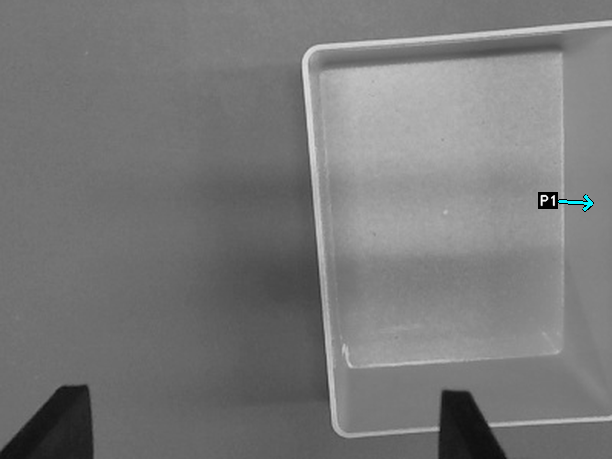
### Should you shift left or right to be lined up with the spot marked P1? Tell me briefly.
Going by the photo, right.

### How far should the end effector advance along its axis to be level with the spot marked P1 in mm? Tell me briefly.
337mm along the approach axis.

